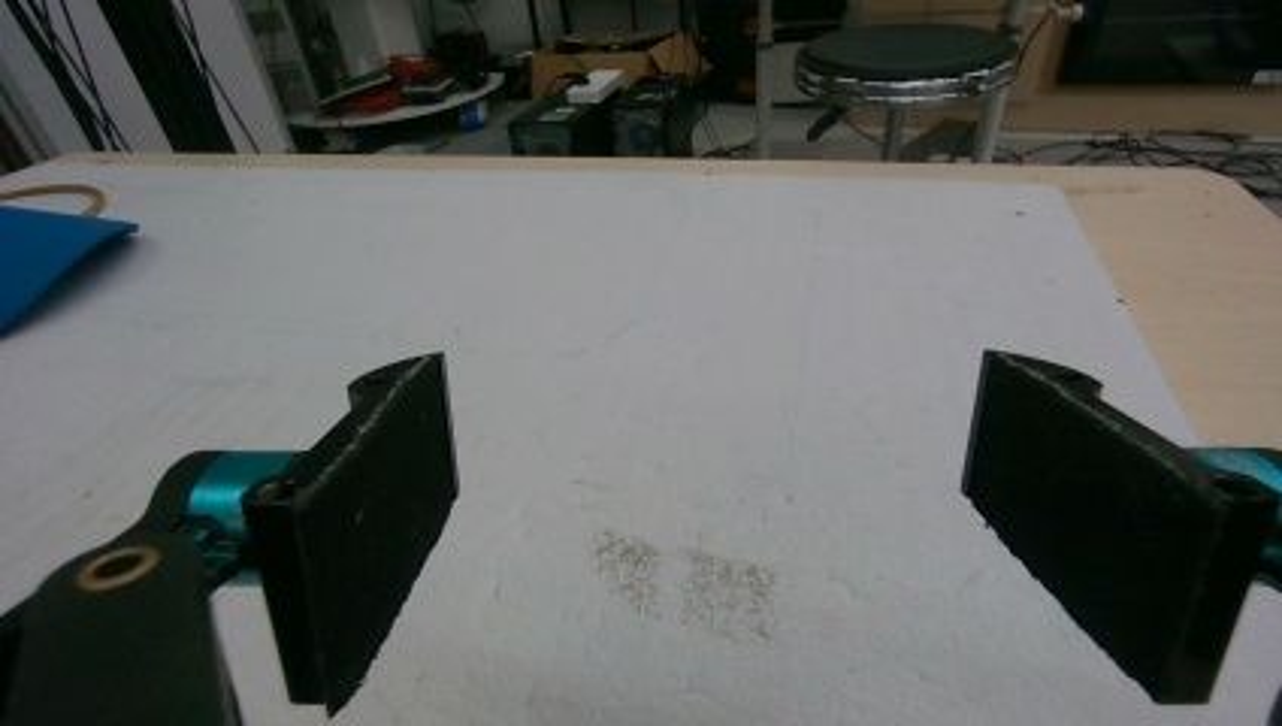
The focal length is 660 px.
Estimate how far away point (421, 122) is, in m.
2.609
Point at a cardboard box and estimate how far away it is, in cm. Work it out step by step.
Location: (648, 52)
Edges: (534, 69), (693, 48)
Apparent span = sqrt((693 - 534)**2 + (69 - 48)**2) = 160 px
Actual span ~ 62.5 cm
Depth = focal length * actual span / apparent span = 660 * 62.5 / 160 = 257.8 cm
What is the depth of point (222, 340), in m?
0.296
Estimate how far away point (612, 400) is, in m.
0.238
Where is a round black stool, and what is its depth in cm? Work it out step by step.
Location: (896, 68)
Edges: (805, 92), (1005, 92)
Apparent span = 1005 - 805 = 200 px
Actual span ~ 26.7 cm
Depth = focal length * actual span / apparent span = 660 * 26.7 / 200 = 88.1 cm
